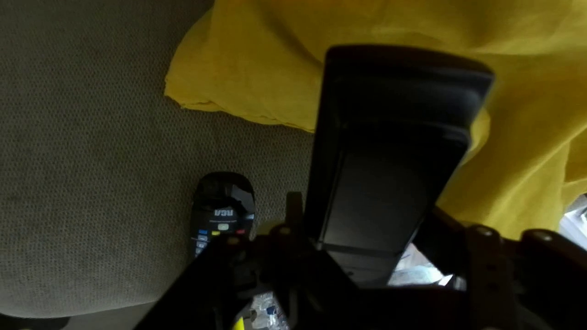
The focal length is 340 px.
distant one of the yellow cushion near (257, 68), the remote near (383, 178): The yellow cushion.
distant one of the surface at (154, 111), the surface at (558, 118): The surface at (154, 111).
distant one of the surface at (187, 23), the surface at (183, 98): The surface at (187, 23).
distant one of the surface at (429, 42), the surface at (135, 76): The surface at (135, 76).
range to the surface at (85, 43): 29cm.
